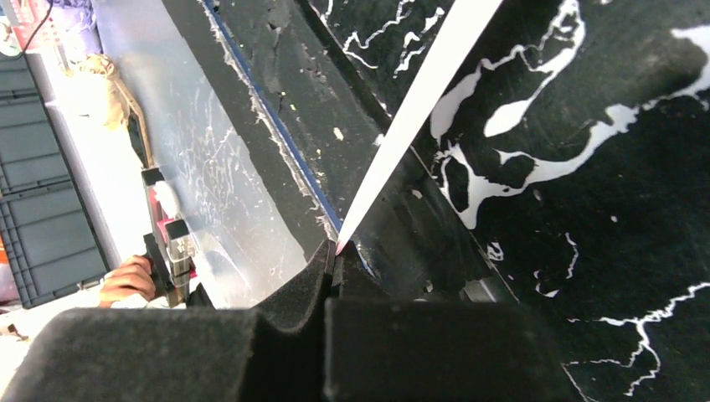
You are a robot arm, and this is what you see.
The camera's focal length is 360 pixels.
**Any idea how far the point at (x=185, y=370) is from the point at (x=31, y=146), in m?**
approx. 2.538 m

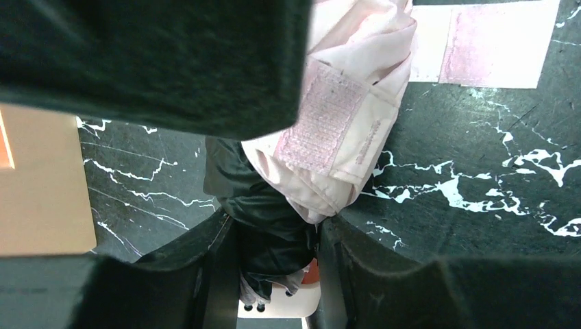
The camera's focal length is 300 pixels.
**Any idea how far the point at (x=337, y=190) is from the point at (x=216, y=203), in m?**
approx. 0.103 m

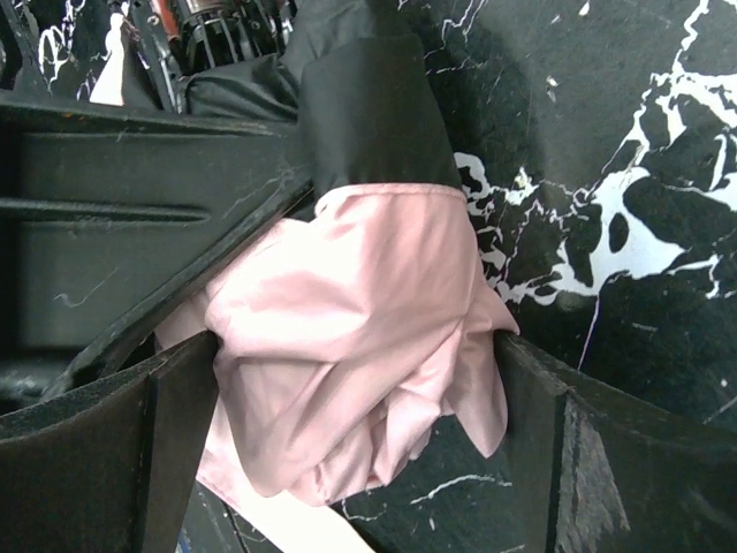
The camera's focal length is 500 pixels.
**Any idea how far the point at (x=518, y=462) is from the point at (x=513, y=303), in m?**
approx. 0.047 m

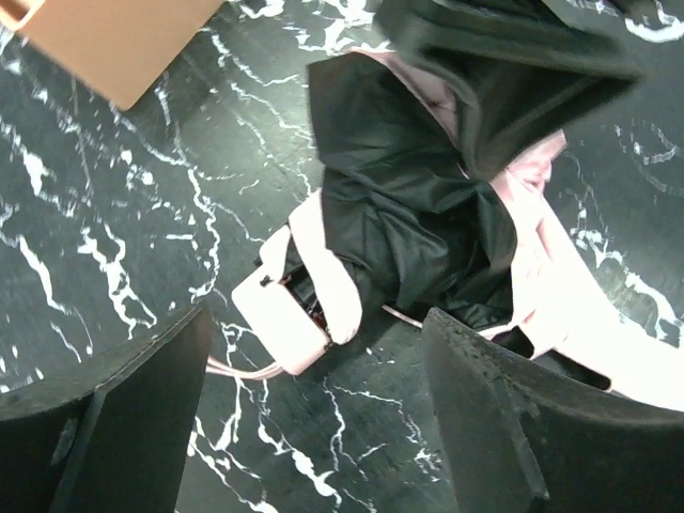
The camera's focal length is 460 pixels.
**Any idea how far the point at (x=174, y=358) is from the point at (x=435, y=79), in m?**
approx. 0.159 m

